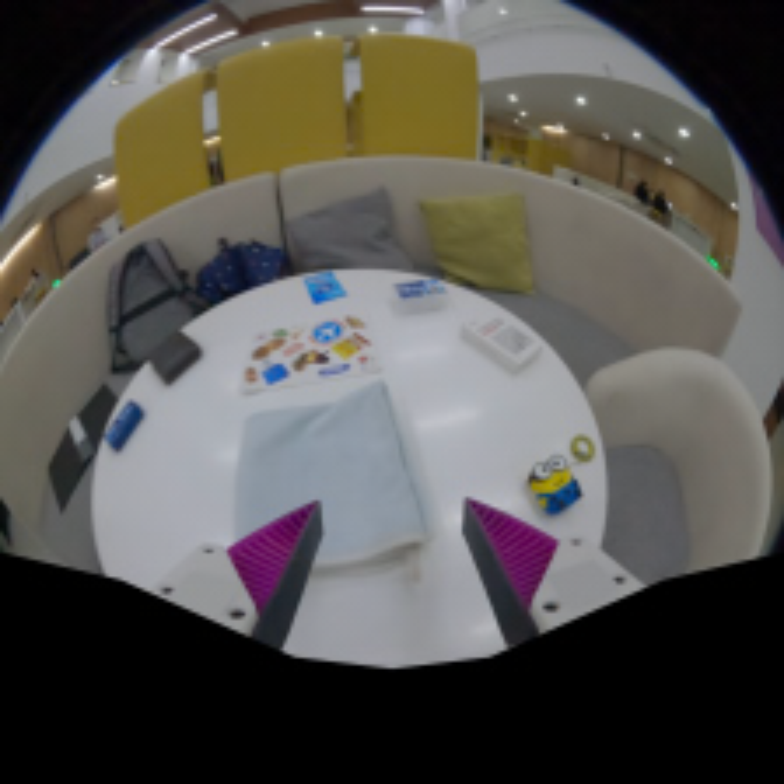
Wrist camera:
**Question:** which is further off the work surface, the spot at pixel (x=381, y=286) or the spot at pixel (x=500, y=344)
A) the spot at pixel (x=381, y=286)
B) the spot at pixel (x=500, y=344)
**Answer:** B

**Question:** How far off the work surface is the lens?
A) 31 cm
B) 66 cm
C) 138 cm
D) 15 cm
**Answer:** A

